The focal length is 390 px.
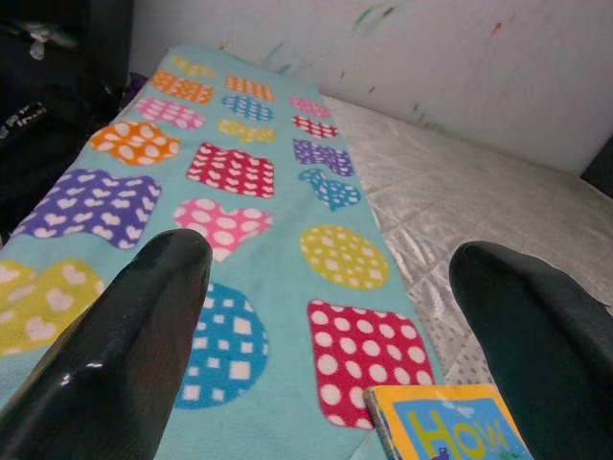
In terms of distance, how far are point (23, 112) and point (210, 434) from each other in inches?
37.61

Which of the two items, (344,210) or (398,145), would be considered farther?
(398,145)

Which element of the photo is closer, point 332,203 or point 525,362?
point 525,362

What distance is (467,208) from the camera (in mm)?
871

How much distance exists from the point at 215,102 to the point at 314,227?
45.2 cm

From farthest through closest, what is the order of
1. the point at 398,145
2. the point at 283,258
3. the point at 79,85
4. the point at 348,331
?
the point at 398,145
the point at 79,85
the point at 283,258
the point at 348,331

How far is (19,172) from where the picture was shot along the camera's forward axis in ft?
2.83

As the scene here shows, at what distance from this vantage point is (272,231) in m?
0.51

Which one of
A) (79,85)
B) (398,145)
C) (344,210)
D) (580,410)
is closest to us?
(580,410)

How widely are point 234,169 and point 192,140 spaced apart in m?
0.10

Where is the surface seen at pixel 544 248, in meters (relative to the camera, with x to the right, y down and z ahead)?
(0.495, 0.043, 0.824)

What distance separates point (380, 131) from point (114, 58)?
0.77m

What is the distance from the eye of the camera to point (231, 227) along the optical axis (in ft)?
1.61

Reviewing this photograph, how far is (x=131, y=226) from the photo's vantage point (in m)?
0.42

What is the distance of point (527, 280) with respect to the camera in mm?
75

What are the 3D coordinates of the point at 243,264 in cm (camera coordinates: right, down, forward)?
(-7.7, 4.1, 43.8)

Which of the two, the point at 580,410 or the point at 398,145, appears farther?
the point at 398,145

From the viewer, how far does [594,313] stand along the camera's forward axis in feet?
0.21

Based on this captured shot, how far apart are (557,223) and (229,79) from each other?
94.4cm

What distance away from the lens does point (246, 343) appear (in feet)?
1.15

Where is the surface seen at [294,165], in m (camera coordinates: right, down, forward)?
(-0.032, -0.118, 0.721)

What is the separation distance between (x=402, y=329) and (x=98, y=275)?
1.049ft

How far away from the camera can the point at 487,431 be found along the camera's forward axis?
0.36m
